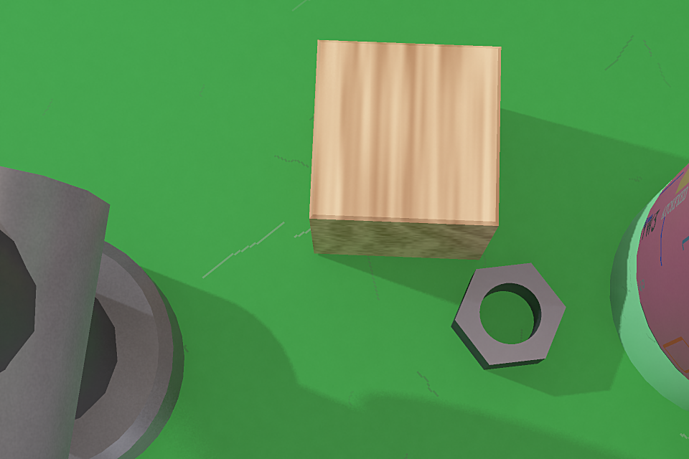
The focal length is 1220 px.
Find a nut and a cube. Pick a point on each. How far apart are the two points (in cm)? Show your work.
Nut: pixel (527, 290), depth ≈ 40.7 cm
Cube: pixel (405, 149), depth ≈ 37.3 cm
Difference in the image plane ≈ 6.1 cm
Depth difference = 40.7 - 37.3 = 3.4 cm
Distance = √(difference in the image plane² + depth difference²) = √(6.1² + 3.4²) = 7.0 cm
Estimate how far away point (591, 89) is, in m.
0.44
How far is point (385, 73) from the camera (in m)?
0.38
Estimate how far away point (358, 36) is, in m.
0.44
